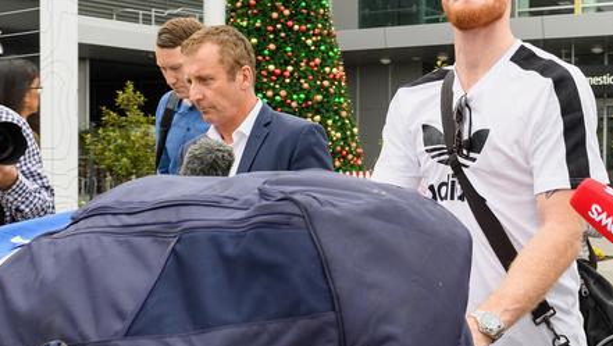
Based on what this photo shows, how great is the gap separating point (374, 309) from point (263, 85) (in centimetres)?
1035

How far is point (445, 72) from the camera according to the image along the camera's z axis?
2479 millimetres

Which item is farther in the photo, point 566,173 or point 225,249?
point 566,173

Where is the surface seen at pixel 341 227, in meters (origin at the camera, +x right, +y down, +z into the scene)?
(0.05, 0.07, 1.20)

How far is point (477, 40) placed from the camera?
231 cm

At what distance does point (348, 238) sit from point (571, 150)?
1067mm

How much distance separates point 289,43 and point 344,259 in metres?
10.5

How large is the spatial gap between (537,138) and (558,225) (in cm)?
24

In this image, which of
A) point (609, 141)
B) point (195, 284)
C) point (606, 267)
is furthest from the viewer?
point (609, 141)

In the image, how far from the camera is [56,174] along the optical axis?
822 cm

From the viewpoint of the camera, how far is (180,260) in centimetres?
121

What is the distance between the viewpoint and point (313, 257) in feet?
3.87

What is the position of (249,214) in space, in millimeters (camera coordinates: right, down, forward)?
(-81, 59, 1228)

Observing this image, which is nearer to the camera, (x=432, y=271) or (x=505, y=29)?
(x=432, y=271)

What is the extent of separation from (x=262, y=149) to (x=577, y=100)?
5.28ft

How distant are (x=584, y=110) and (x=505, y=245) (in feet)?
1.24

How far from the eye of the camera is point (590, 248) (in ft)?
9.30

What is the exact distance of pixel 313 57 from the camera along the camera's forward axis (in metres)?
11.6

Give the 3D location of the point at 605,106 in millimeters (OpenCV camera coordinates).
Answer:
(8677, -1939, 25488)

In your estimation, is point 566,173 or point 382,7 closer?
point 566,173

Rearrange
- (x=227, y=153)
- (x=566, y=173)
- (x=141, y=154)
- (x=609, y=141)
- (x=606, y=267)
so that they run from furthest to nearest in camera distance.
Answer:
(x=609, y=141)
(x=141, y=154)
(x=606, y=267)
(x=227, y=153)
(x=566, y=173)

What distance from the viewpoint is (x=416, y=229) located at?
1273 millimetres

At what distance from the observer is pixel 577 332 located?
7.15ft
